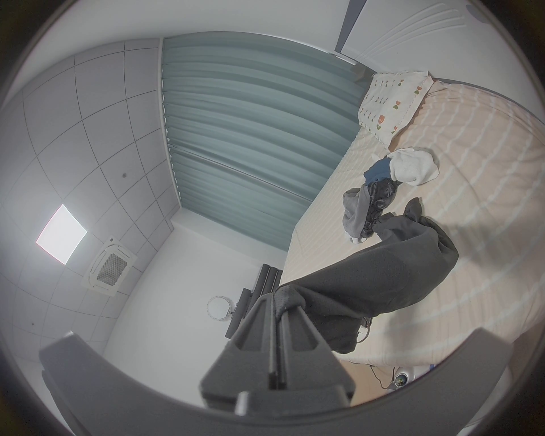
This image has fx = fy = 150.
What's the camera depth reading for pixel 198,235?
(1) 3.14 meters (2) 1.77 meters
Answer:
1
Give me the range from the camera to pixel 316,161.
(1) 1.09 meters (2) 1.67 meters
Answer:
2
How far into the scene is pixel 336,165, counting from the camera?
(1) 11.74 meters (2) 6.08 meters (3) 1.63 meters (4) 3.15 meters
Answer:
3
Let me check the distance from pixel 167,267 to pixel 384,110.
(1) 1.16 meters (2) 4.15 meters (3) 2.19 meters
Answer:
2
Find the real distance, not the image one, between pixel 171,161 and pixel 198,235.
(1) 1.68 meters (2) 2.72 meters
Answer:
1
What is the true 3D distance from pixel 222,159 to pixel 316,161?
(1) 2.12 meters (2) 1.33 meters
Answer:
2
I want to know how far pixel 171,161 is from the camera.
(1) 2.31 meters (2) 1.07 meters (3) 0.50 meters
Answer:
1
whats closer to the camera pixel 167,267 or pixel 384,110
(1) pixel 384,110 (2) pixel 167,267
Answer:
1
